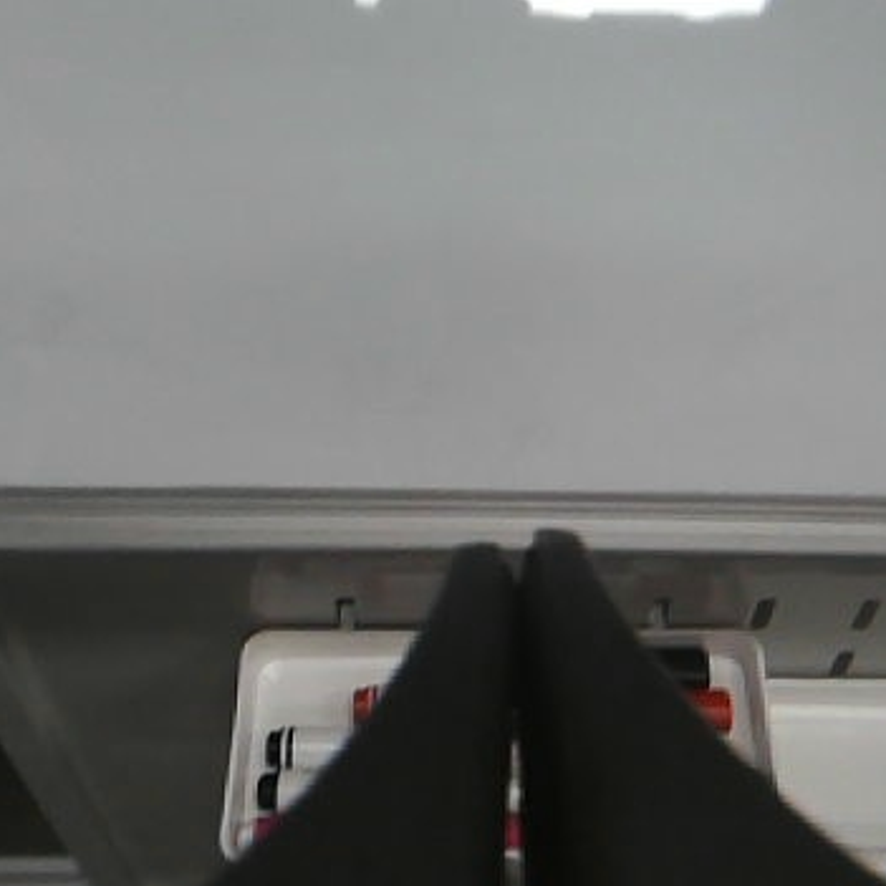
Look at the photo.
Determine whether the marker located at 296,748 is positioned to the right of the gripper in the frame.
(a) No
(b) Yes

a

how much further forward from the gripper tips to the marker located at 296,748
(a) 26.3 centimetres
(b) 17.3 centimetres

a

